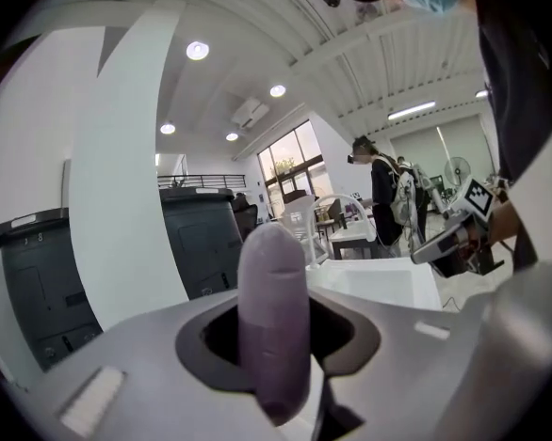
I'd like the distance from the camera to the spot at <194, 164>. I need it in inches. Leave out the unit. 192.0
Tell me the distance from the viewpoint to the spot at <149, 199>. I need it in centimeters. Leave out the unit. 24.8
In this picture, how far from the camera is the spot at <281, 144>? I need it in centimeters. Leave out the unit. 581.1
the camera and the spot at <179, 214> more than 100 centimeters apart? No.
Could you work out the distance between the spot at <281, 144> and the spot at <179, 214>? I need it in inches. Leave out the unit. 247.4
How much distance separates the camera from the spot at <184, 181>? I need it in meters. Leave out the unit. 4.496
